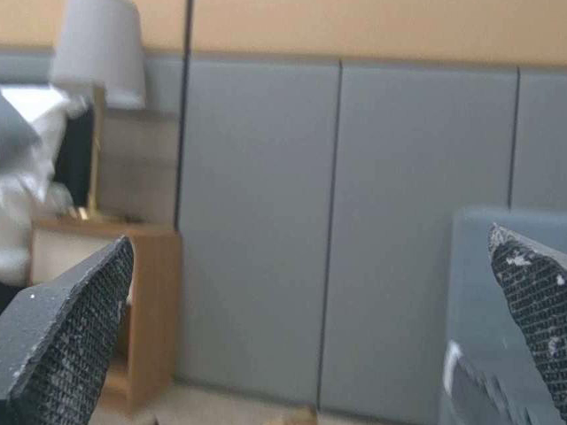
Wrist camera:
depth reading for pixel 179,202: 144 cm
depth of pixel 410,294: 126 cm
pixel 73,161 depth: 145 cm
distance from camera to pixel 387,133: 127 cm
